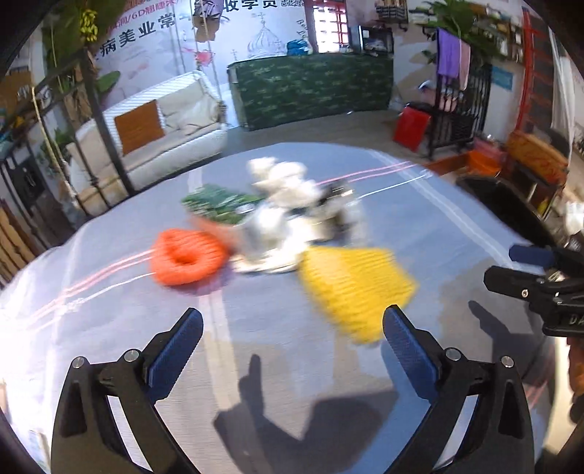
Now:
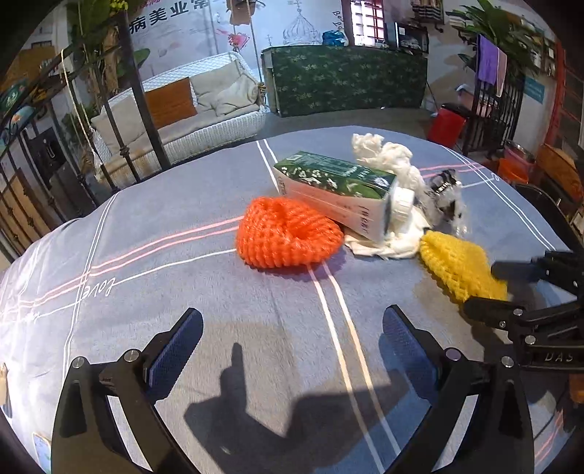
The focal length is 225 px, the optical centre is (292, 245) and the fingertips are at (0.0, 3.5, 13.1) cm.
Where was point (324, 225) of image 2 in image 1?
[208, 249]
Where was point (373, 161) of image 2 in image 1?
[263, 184]
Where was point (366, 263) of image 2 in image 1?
[247, 278]
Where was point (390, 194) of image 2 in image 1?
[252, 219]
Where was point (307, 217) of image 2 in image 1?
[194, 244]
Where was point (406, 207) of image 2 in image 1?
[269, 228]
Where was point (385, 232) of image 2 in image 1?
[257, 251]
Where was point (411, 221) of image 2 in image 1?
[289, 238]
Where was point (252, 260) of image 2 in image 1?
[159, 280]
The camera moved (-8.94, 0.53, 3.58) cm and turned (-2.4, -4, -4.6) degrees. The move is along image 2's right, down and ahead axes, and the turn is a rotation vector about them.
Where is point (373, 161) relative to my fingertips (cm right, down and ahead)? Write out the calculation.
In image 1: (263, 184)
Lens distortion: too large to triangulate
Estimated depth ≈ 20.7 cm
Right of the camera ≈ 8.2 cm
Down from the camera ≈ -8.5 cm
Offset = (right, down, depth) - fingertips = (8.2, -8.5, 20.7) - (0.0, 3.5, 13.1) = (8.2, -12.0, 7.6) cm
Would closing now pinch that exact spot? no
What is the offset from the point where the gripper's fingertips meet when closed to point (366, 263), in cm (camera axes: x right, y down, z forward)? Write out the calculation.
In image 1: (247, 278)
Lens distortion: small
Without the rotation = (247, 278) rotated by (2.4, 4, 4.6) degrees = (261, 265)
Disparity in x = 261 - 366 = -105 px
Pixels from centre = 261 - 292 = -31 px
Depth = (focal length * move right - pixels from centre * move ahead) / disparity = (225 * (-8.94) - (-31) * 3.58) / (-105) = (-2011.5 - (-110.98)) / (-105) = -1900.52 / (-105) = 18.1 cm
Right of the camera ≈ 6.2 cm
Down from the camera ≈ 1.5 cm
Offset = (right, down, depth) - fingertips = (6.2, 1.5, 18.1) - (0.0, 3.5, 13.1) = (6.2, -2.0, 5.0) cm
Would closing now pinch that exact spot? no
